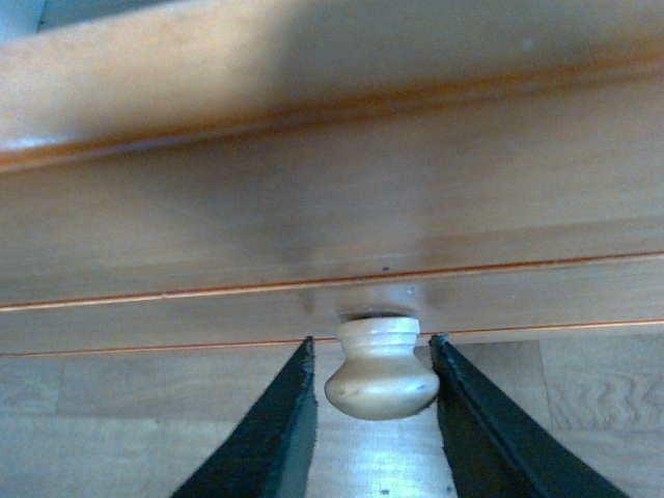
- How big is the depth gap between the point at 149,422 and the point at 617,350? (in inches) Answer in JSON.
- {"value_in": 2.8}
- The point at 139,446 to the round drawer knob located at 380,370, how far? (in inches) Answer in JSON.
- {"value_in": 17.3}
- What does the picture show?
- A close view of a pale, rounded knob on a light-coloured piece of furniture, between two black gripper fingers, with a plank floor below.
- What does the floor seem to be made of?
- It seems to be made of wood or wood-look planks.
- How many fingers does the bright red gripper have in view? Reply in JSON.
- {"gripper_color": "black", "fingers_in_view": 2, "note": "The gripper is black, not bright red."}
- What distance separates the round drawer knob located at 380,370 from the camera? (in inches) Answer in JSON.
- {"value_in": 3.4}
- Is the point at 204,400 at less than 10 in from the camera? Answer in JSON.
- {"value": false}
